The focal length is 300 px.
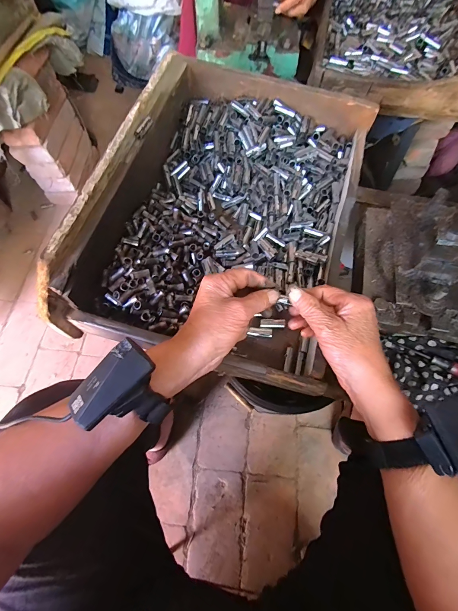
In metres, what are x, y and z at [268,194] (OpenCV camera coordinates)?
(0.068, -0.191, 0.516)

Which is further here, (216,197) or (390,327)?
(216,197)

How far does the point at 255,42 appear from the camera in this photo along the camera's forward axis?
0.62 m

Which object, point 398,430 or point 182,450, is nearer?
point 398,430

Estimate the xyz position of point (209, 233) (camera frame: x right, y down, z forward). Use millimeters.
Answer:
(-32, -119, 493)

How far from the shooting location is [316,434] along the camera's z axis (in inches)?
28.85

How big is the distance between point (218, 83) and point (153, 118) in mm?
172

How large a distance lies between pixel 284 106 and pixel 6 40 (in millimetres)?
660

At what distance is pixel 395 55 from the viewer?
624 millimetres

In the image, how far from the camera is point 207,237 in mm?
487

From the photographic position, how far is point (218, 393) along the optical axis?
2.564 ft

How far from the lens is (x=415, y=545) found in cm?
23.6

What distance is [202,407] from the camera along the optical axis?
2.505 ft

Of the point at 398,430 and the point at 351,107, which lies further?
the point at 351,107

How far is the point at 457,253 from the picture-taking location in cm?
38.1

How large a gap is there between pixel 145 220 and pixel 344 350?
13.19 inches

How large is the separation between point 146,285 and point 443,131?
0.82 meters

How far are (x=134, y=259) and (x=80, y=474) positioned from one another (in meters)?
0.27

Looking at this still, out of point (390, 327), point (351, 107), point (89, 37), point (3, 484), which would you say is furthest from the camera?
point (89, 37)

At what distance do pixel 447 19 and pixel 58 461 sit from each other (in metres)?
1.07

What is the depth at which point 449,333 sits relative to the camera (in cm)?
40.8

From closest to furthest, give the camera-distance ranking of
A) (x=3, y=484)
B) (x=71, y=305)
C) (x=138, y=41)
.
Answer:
(x=3, y=484)
(x=71, y=305)
(x=138, y=41)

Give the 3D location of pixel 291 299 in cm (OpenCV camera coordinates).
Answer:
(6.7, -0.7, 32.2)
